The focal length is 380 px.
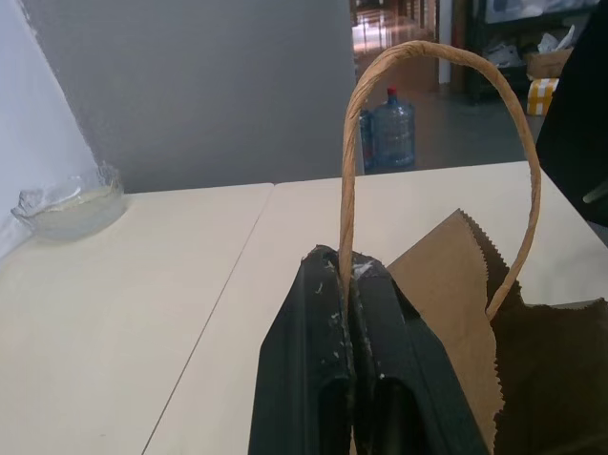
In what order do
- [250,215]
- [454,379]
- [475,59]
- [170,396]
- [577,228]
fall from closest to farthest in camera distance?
[454,379] → [475,59] → [170,396] → [577,228] → [250,215]

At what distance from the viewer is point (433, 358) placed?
0.063 metres

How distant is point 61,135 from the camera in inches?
27.23

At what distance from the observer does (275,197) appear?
59.0cm

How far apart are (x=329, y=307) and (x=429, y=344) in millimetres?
18

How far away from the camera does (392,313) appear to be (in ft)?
0.220

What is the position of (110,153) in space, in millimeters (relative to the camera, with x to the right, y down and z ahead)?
(-389, -150, 757)

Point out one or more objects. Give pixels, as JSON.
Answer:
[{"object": "bag handle", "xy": [431, 49]}]

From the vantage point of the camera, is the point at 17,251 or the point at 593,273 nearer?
the point at 593,273

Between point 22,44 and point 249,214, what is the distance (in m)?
0.485

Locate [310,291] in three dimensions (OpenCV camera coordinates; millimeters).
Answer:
(1, 13, 74)

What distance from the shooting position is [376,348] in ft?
0.201

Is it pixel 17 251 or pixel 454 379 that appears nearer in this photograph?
pixel 454 379

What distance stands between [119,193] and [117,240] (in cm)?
12.1

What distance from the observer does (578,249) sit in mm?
374

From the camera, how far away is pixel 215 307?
0.400 meters

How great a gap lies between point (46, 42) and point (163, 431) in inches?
26.87

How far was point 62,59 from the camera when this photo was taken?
65.8cm
